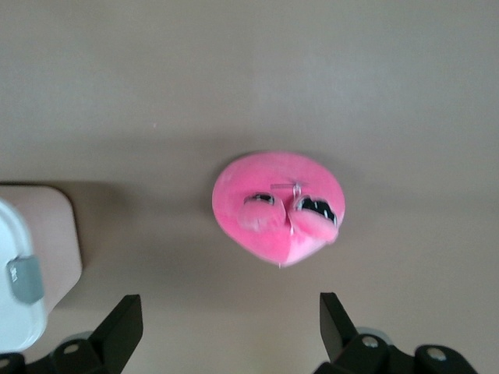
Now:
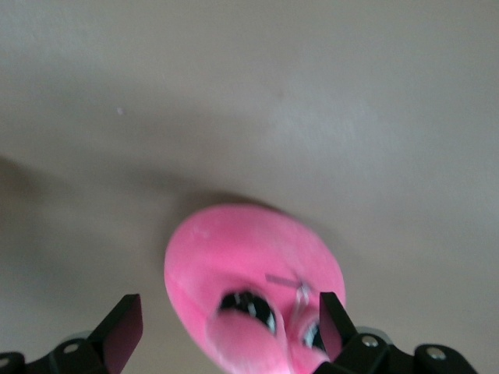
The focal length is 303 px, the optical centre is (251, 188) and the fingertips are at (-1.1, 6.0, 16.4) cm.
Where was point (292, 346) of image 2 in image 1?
[290, 211]
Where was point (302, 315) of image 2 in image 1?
[296, 198]
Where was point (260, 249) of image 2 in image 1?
[263, 173]
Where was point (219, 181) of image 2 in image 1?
[233, 148]
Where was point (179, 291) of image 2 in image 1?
[223, 216]
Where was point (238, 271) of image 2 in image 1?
[252, 188]
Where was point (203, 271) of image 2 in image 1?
[232, 197]
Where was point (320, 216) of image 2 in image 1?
[312, 148]
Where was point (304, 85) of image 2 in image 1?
[265, 60]
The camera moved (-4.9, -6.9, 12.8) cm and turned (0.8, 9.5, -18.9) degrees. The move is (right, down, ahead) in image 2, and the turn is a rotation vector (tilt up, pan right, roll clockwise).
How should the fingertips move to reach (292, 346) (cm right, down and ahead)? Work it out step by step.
Match in image 1: (290, 211)
Lens distortion: small
Corrected for the turn = (290, 211) rotated by (-0.8, -9.5, 18.9) degrees = (230, 218)
Disparity in y = 218 - 346 = -128 px
Pixels from centre = 218 - 188 = 30 px
Depth = (focal length * move down - pixels from centre * move ahead) / disparity = (303 * (-6.9) - 30 * 12.8) / (-128) = (-2090.7 - 384) / (-128) = -2474.7 / (-128) = 19.3 cm
Right of the camera ~ 2.7 cm
Down from the camera ~ 10.2 cm
From the fingertips = (right, down, depth) - fingertips = (2.7, 10.2, 19.3) - (-1.1, 6.0, 16.4) = (3.8, 4.2, 2.9) cm
Between the fingers? no
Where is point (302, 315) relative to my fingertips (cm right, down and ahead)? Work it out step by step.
Match in image 1: (296, 198)
Lens distortion: small
Corrected for the turn = (296, 198) rotated by (-0.8, -9.5, 18.9) degrees = (240, 208)
Disparity in y = 208 - 315 = -107 px
Pixels from centre = 208 - 188 = 20 px
Depth = (focal length * move down - pixels from centre * move ahead) / disparity = (303 * (-6.9) - 20 * 12.8) / (-107) = (-2090.7 - 256) / (-107) = -2346.7 / (-107) = 21.9 cm
Right of the camera ~ 3.7 cm
Down from the camera ~ 9.4 cm
From the fingertips = (right, down, depth) - fingertips = (3.7, 9.4, 21.9) - (-1.1, 6.0, 16.4) = (4.8, 3.4, 5.5) cm
Between the fingers? no
